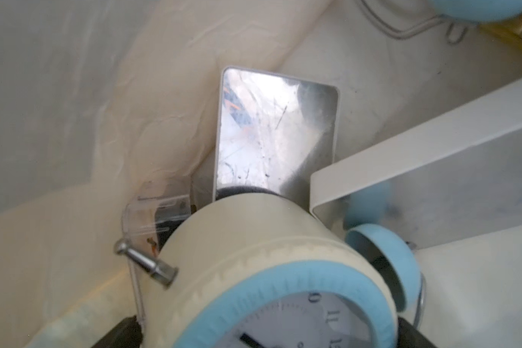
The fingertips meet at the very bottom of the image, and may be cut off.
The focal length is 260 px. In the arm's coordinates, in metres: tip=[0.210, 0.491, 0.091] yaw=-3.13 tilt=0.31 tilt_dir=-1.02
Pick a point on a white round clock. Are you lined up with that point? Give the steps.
White round clock: pixel (271, 330)
Where the gripper would land: (264, 332)
Error right in the picture ~ 0.004 m
Error up in the picture ~ 0.012 m
Picture right, in the arm's axes = (cos(yaw), sin(yaw)) = (cos(-3.13), sin(-3.13)) = (-1.000, -0.012)
Picture up, in the arm's axes = (-sin(yaw), cos(yaw)) = (0.012, -1.000)
Move = error right * picture right + error up * picture up = 0.004 * (-1.000, -0.012) + 0.012 * (0.012, -1.000) = (-0.004, -0.012) m
Target = tip + move = (0.210, 0.491) + (-0.004, -0.012) = (0.206, 0.479) m
Length of the move = sqrt((-0.004)**2 + (-0.012)**2) = 0.013 m
Lined up (within 0.02 m)? 0.013 < 0.02, so yes
